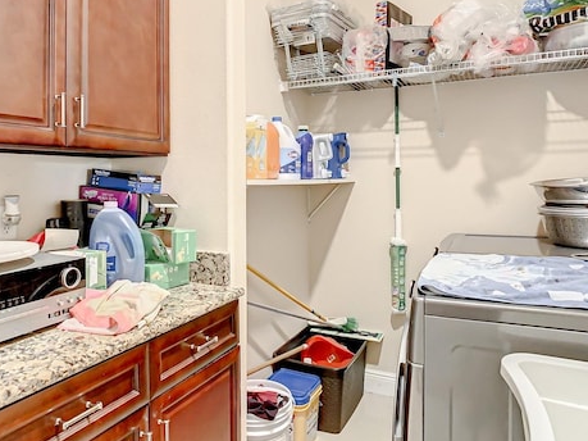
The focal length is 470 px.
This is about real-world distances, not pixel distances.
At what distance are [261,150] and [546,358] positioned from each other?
1203 mm

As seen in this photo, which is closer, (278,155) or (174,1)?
(174,1)

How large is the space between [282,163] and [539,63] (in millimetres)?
1173

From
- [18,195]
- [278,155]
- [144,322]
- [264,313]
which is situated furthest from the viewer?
[264,313]

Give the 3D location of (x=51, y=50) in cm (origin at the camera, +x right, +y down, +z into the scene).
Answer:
(-67, -47, 124)

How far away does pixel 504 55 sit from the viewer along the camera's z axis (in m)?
2.02

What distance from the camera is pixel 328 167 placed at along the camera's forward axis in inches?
94.7

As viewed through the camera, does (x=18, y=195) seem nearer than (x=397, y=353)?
Yes

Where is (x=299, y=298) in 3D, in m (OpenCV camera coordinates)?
(0.03, 0.46, 2.80)

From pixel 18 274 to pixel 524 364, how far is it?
47.2 inches

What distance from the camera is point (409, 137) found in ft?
8.52

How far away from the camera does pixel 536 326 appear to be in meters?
1.24

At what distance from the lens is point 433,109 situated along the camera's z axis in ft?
8.29

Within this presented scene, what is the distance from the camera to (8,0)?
1121 millimetres

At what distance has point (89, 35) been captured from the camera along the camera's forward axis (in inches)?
52.3

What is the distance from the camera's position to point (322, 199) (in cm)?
284

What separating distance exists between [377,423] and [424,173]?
1.32 m

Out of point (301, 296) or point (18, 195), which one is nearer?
point (18, 195)

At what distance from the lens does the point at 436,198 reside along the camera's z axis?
256 cm

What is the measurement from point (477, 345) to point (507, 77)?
1611 mm

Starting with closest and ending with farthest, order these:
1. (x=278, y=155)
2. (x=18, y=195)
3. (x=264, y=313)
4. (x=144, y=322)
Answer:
1. (x=144, y=322)
2. (x=18, y=195)
3. (x=278, y=155)
4. (x=264, y=313)

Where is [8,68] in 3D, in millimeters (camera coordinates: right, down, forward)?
(-728, -386, 1137)

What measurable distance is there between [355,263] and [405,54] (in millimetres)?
1197
